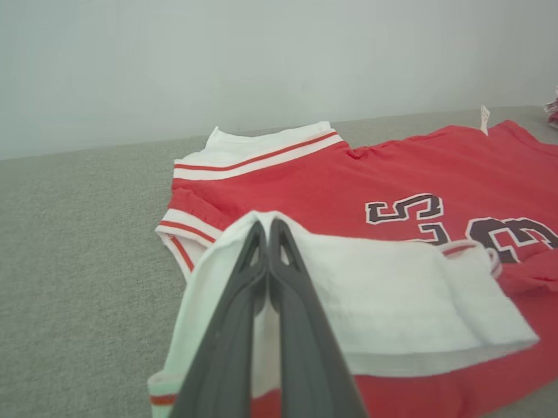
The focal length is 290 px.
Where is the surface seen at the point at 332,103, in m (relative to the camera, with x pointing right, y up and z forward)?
(0.100, 0.198, 0.540)

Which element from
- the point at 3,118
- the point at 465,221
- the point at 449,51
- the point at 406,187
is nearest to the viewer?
the point at 465,221

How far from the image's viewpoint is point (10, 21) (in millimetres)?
323

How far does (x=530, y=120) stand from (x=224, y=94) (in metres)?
0.470

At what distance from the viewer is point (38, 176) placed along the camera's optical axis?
258 millimetres

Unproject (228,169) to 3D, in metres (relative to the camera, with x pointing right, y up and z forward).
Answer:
(-0.042, 0.033, 0.235)

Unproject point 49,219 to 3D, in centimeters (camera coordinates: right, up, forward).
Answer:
(-17.8, -0.8, 20.7)

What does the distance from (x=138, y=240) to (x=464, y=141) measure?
32.8 centimetres

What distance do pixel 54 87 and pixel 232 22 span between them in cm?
26.9

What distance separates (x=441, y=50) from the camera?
1.795 feet

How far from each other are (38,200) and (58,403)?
0.585 feet

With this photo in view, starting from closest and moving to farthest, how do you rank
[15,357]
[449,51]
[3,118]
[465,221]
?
[15,357] → [465,221] → [3,118] → [449,51]

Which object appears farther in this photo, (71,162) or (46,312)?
(71,162)

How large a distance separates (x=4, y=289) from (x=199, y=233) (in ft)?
0.409

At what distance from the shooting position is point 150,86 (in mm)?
422

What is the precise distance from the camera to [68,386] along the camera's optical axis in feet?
0.409

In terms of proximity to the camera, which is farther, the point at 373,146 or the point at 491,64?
the point at 491,64

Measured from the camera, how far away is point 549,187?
0.857 ft

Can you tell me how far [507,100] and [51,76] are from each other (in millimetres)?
909

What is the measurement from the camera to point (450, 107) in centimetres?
63.8

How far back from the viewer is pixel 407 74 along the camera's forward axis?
55.6cm

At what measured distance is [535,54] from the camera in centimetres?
62.4
